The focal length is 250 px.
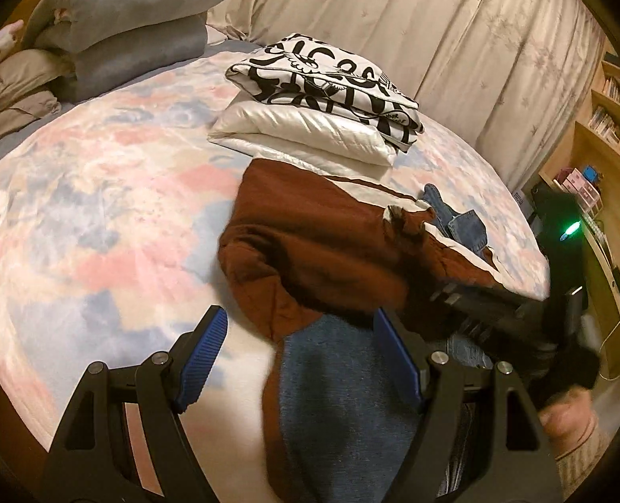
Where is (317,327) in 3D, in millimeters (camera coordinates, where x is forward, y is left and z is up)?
(203, -6, -65)

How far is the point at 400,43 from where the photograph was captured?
1.016 metres

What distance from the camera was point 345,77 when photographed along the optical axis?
0.312 meters

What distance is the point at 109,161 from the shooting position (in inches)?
9.60

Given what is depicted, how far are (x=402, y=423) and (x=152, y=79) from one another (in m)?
0.834

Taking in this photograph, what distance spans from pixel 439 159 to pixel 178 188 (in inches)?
32.29

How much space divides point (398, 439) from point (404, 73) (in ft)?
5.578

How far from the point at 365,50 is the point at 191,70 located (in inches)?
46.02

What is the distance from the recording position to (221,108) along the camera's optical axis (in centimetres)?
42.3

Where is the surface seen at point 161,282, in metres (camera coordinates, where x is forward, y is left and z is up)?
(0.189, 0.132, -0.029)

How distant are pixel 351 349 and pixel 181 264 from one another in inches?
6.75

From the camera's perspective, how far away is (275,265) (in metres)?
0.200

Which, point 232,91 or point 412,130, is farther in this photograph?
point 232,91

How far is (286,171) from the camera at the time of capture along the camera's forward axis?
0.871ft

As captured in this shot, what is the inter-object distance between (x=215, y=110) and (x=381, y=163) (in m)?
0.341

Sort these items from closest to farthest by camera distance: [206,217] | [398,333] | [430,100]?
1. [398,333]
2. [206,217]
3. [430,100]

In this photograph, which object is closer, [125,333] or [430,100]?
[125,333]

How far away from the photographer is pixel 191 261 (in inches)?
8.46

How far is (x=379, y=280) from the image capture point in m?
0.212

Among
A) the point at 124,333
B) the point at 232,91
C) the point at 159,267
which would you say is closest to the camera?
the point at 124,333

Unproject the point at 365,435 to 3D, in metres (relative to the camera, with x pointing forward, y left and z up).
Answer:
(0.151, -0.045, -0.147)

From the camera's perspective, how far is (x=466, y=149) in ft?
3.705

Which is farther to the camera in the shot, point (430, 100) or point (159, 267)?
point (430, 100)
